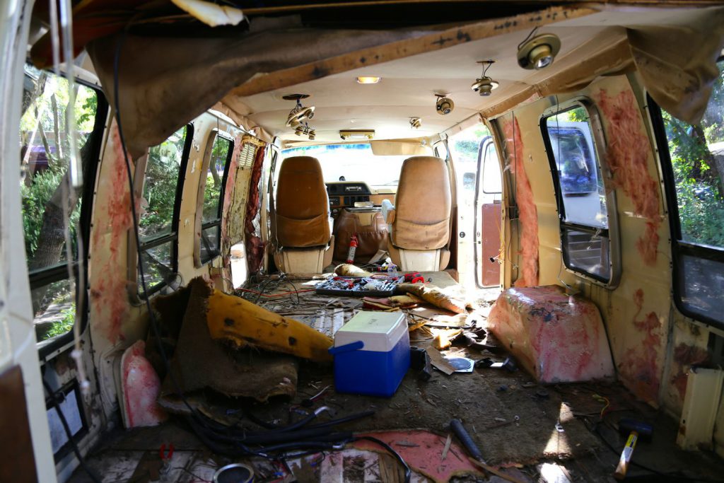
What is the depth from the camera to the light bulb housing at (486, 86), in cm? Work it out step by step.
Opposite edges: (476, 79), (492, 91)
Actual size across the view ~ 16.3 cm
Size in the image = sqrt((492 - 476)**2 + (91 - 79)**2) = 20 px
Focal length ~ 450 px
Depth = focal length * actual size / size in the image = 450 * 16.3 / 20 = 366.8 cm
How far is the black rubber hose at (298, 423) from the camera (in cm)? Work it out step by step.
Opposite edges: (278, 430), (329, 408)
Actual size across the view ~ 35.6 cm
Size in the image = sqrt((329 - 278)**2 + (430 - 408)**2) = 56 px
Depth = focal length * actual size / size in the image = 450 * 35.6 / 56 = 286.1 cm
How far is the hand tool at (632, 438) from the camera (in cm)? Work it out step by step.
Opposite edges: (629, 419), (623, 478)
Actual size across the view ~ 35.3 cm
Size in the image = sqrt((629 - 623)**2 + (478 - 419)**2) = 59 px
Depth = focal length * actual size / size in the image = 450 * 35.3 / 59 = 269.2 cm
